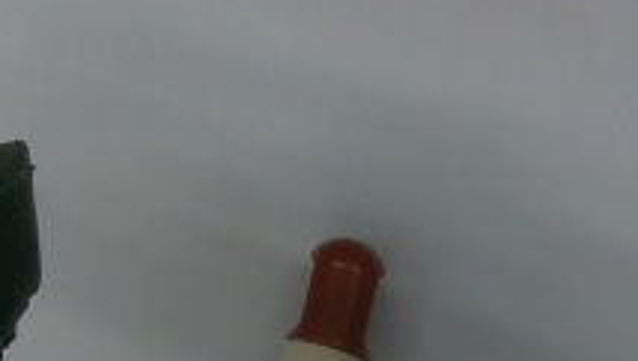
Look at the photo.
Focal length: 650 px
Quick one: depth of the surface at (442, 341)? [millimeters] The camera is separated from the surface at (442, 341) by 196 mm.
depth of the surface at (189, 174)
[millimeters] In camera coordinates, the surface at (189, 174) has a depth of 211 mm.
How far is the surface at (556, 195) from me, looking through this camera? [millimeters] The surface at (556, 195) is at a depth of 215 mm.
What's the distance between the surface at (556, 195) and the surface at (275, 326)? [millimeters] The real-world distance between the surface at (556, 195) and the surface at (275, 326) is approximately 100 mm.
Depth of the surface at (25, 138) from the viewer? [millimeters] Looking through the camera, the surface at (25, 138) is about 213 mm away.
